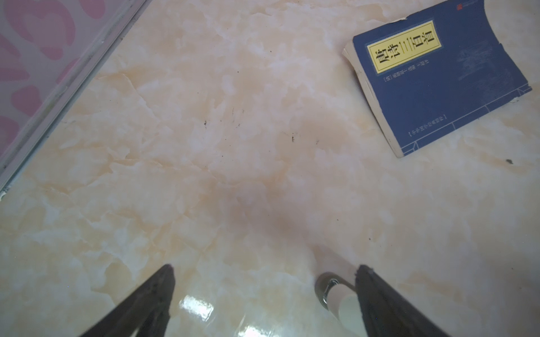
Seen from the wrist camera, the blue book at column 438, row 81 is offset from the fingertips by 19.7cm to the right.
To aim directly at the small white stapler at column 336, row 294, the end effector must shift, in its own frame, down.
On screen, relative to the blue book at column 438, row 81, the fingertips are lower.
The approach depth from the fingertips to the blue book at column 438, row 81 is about 16.3cm.
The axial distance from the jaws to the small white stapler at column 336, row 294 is 2.5cm.
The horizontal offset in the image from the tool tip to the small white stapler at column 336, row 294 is 5.7cm to the right.
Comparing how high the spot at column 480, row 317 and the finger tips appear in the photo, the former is lower.
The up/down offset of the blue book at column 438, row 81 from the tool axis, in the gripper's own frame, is 7.4cm up.
